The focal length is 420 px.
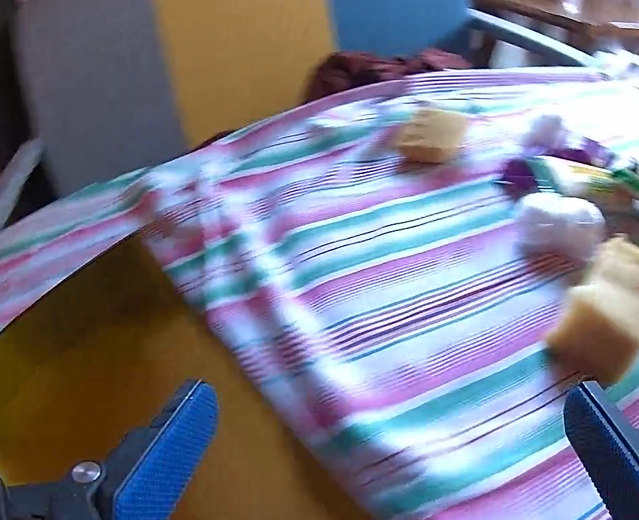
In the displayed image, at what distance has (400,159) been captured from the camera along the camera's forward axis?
1.366ft

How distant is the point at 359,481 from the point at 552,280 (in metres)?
0.194

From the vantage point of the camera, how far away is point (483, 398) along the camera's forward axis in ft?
0.707

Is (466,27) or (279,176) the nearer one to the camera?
(279,176)

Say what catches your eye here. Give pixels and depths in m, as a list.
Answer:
- gold tin box (132, 395): 0.265 m

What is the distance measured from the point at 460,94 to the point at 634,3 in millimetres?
1369

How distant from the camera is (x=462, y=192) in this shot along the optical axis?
1.192 feet

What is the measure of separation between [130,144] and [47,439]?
0.799m

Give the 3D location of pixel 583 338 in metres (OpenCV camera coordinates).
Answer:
(0.148, 0.046, 0.203)

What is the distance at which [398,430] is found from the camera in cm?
20.9

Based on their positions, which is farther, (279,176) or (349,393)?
(279,176)

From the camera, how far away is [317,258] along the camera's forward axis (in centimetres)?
32.6

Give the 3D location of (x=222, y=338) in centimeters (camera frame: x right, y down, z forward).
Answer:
(-6.8, 5.3, 28.3)

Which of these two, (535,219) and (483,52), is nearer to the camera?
(535,219)

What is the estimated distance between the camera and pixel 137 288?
326mm

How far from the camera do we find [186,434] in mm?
97

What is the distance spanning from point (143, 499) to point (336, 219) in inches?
11.90

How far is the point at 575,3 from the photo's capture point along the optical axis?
0.946 m
